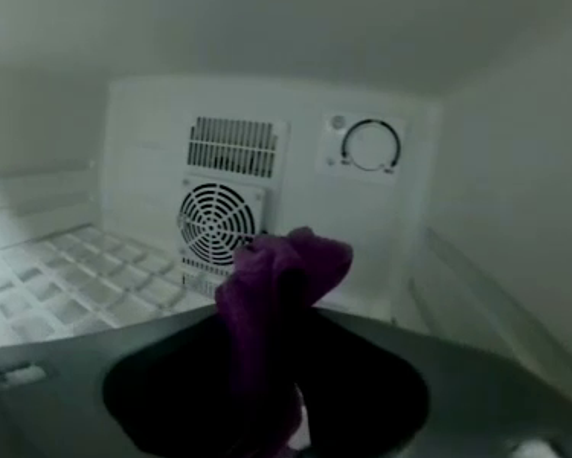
Check: the point at (139, 124) nearer than 20 inches to camera? Write 1 for yes and 0 for no.
1

Which of the round fan grille at (220, 220) and the point at (125, 14) is the camera farther from?
The round fan grille at (220, 220).

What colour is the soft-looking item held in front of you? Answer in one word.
Purple

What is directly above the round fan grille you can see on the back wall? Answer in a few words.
A rectangular slotted vent

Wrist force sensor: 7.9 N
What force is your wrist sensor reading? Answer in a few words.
7.9 N

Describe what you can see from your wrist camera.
I'm looking into a pale, dimly lit compartment that looks like the inside of a fridge or freezer. Its back wall has a slotted vent, a round fan grille and a dial-like circle, and there is a white grid surface on the left. In front, a purple, cloth-like item is at the dark gripper.

